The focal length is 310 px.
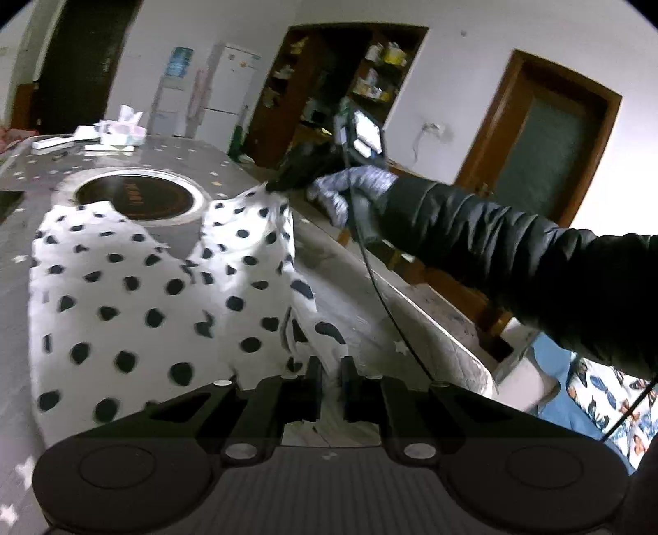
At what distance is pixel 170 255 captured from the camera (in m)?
0.33

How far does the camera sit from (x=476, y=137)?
177.4 cm

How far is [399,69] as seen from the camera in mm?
2109

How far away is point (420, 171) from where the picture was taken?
2123 mm

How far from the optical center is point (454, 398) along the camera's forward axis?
82mm

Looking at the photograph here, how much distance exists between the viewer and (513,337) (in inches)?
70.11

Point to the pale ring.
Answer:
(136,196)

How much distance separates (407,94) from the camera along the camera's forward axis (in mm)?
2079

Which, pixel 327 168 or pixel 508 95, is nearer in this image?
pixel 327 168

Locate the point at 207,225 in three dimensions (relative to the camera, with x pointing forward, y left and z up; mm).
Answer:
(428, 185, 95)

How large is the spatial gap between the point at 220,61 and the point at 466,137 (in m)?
2.72

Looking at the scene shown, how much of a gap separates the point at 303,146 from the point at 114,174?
437mm

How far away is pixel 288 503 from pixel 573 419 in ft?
4.66

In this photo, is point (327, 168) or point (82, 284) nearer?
point (82, 284)

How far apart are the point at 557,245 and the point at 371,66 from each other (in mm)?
3020

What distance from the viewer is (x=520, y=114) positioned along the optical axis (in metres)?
1.60

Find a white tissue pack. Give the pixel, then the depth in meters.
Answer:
(123, 127), 0.571 meters

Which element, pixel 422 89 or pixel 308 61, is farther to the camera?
pixel 308 61

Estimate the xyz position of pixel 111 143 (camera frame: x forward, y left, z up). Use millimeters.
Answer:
(569, 565, 377)
